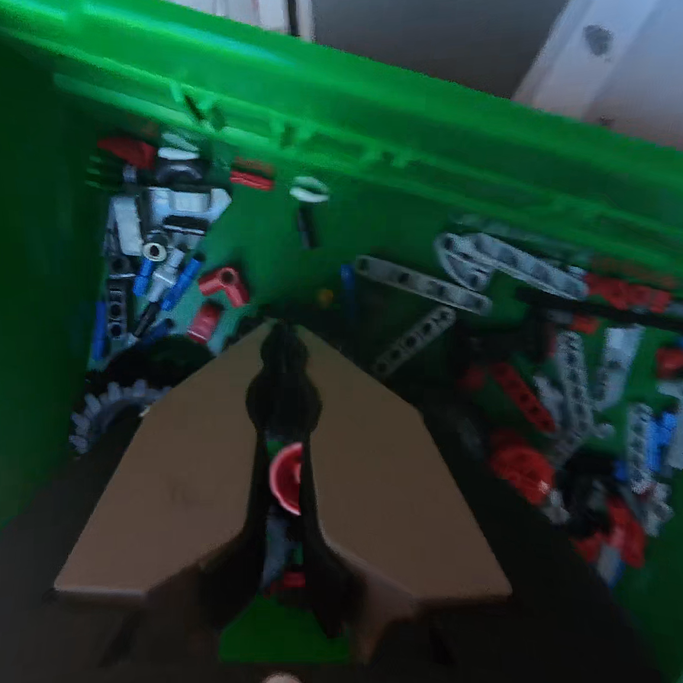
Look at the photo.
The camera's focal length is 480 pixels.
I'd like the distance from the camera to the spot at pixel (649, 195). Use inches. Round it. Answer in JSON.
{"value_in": 4}
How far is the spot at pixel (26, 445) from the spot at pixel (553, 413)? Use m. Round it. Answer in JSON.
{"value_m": 0.21}
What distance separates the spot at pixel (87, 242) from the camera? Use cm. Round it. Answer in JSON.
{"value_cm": 16}
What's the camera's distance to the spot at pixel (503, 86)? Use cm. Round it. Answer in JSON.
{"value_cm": 19}
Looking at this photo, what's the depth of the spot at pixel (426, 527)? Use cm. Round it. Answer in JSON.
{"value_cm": 7}
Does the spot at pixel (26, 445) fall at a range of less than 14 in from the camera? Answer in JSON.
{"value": true}
